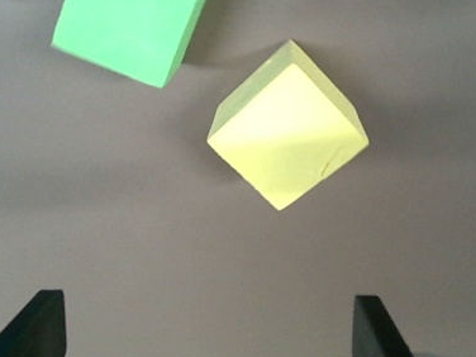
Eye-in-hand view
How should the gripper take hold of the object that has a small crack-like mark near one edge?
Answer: Close gently on two opposite sides, keeping clear of the marked edge.
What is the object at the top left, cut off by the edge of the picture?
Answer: It's a green block.
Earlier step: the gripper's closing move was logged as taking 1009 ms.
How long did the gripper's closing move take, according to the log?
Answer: 1009 ms
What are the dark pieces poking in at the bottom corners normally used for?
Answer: Gripping and holding objects
Find the left/right offset of the yellow block seen at (x=288, y=143) relative to the tips of the gripper. (Unit: cm) Tell me briefly.
Answer: About 3.5 centimetres right, I think.
